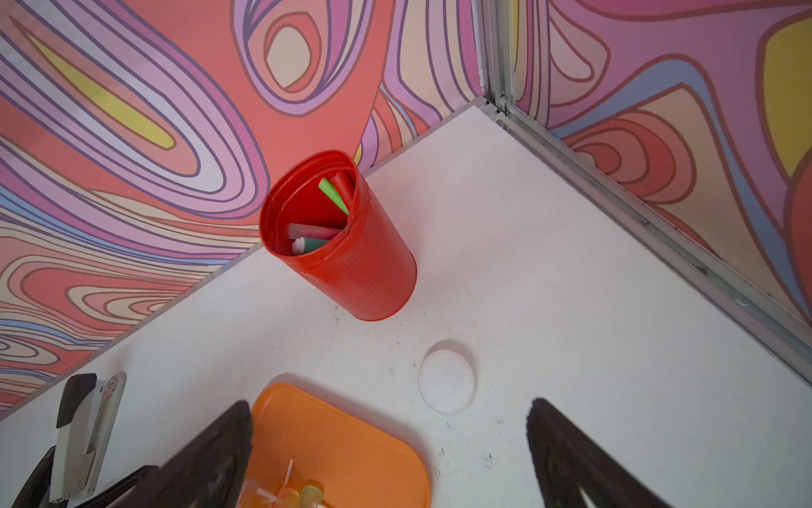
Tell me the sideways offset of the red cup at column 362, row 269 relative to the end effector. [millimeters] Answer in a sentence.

The lateral move that lines the hand up with the red cup at column 362, row 269 is 29 mm to the left.

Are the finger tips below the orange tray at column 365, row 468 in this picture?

No.

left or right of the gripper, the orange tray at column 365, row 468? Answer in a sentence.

Aligning the TCP with the orange tray at column 365, row 468 requires a shift to the left.

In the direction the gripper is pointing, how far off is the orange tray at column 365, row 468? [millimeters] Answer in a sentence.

Along where the gripper points, the separation between its tips and the orange tray at column 365, row 468 is 95 mm.

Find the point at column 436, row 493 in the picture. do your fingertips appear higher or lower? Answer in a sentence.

In the picture, the fingertips appear higher than the point at column 436, row 493.

